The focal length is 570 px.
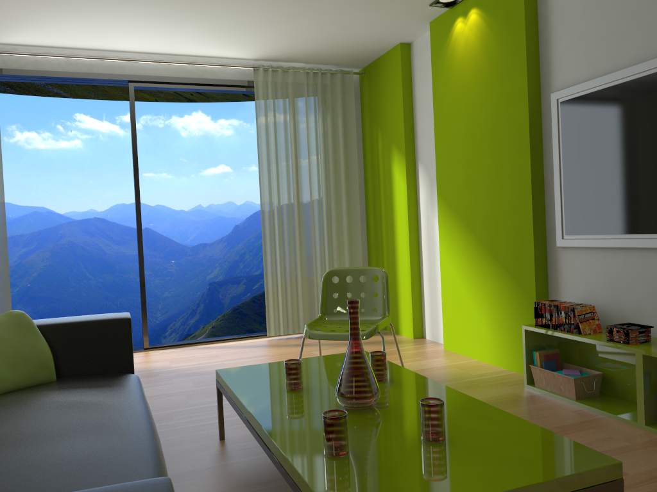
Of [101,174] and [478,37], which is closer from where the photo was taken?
[478,37]

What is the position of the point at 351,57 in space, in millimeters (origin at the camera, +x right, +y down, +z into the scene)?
(216, -1786, 5396)

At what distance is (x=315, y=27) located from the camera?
14.9 ft

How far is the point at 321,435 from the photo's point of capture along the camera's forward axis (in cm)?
183

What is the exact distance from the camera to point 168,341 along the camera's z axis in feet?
36.7

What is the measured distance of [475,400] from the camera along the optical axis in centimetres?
212

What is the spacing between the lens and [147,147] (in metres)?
11.0

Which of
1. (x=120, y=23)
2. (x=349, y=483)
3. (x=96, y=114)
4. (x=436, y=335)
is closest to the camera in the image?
(x=349, y=483)

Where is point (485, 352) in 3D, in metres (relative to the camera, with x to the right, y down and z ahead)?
(1.13, 0.77, 4.10)

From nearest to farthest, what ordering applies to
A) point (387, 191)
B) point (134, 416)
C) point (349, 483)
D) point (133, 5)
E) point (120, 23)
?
point (349, 483) < point (134, 416) < point (133, 5) < point (120, 23) < point (387, 191)

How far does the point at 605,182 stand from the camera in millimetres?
3111

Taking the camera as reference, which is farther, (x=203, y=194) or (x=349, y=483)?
(x=203, y=194)

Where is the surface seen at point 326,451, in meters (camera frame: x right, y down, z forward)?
(0.00, 0.60, 1.67)

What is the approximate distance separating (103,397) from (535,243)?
262 centimetres

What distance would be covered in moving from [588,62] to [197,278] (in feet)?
30.3

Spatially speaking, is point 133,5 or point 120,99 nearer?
point 133,5

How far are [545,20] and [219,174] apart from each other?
8624 millimetres

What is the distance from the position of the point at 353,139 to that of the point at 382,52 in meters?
0.88

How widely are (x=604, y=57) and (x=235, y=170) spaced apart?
8.98 m

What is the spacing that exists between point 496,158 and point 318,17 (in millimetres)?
1742

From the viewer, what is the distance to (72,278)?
1050 cm

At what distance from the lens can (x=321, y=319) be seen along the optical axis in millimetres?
3666

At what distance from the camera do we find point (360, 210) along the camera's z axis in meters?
5.87
